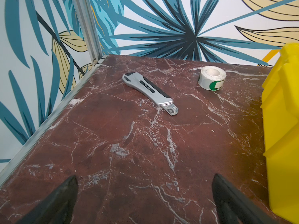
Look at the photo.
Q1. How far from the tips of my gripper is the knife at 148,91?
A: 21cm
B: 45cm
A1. A

